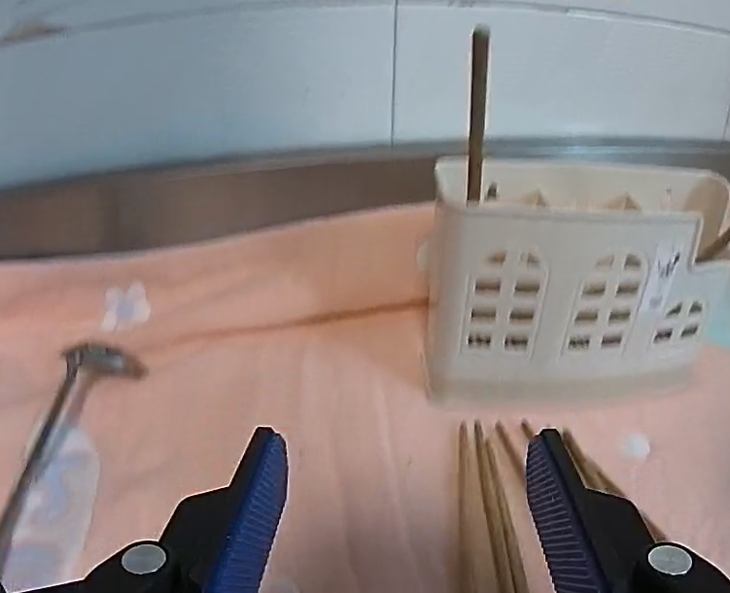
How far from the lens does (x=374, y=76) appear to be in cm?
40.9

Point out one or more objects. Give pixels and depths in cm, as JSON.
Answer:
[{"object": "pink towel", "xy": [324, 374], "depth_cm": 39.6}, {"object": "cream utensil caddy", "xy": [572, 296], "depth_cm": 32.2}, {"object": "metal ladle", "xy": [41, 443], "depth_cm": 30.8}]

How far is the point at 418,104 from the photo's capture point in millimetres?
427

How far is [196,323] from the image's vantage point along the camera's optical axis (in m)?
0.42

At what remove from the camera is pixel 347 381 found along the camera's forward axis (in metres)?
0.39

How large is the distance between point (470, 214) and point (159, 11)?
0.25m

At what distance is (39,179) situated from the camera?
40.0 cm

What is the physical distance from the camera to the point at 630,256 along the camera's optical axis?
0.31 metres

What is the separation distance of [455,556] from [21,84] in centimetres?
41.2

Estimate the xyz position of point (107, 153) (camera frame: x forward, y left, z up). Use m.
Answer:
(0.402, 0.190, 0.104)

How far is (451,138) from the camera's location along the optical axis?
1.466 feet

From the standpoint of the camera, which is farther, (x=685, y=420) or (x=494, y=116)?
(x=494, y=116)

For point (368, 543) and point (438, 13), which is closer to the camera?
point (368, 543)

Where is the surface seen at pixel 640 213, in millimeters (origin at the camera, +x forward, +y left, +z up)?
(289, -144, 44)

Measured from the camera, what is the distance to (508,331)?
33.8cm

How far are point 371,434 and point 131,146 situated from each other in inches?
10.35

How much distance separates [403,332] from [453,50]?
0.21 m

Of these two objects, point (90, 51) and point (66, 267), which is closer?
point (90, 51)
